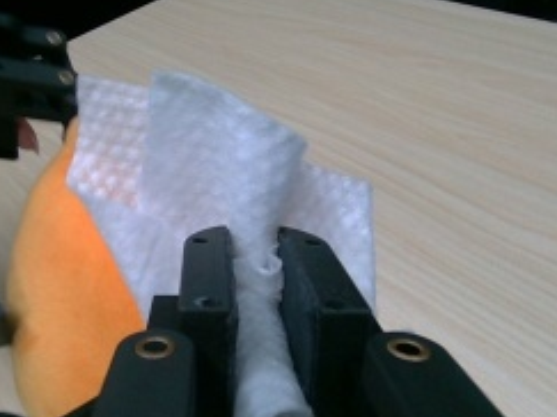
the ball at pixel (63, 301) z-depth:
110 millimetres
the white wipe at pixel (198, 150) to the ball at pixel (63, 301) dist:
51 millimetres
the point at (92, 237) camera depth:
120 millimetres
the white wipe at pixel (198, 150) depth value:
128 millimetres
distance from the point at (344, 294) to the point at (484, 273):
209 millimetres
